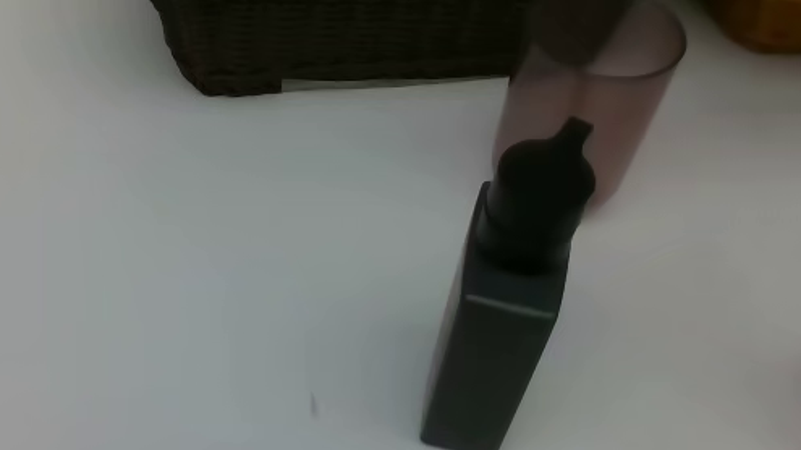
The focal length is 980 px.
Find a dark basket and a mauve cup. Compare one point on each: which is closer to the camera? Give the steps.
Dark basket: at (411, 2), depth ≈ 48.3 cm
Mauve cup: at (591, 84), depth ≈ 42.2 cm
Comparison: 42.2 < 48.3
Answer: mauve cup
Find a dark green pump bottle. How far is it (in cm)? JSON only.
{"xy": [504, 327], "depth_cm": 33.3}
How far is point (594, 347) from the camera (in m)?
0.448
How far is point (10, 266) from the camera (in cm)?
45.8
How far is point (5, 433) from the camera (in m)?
0.406
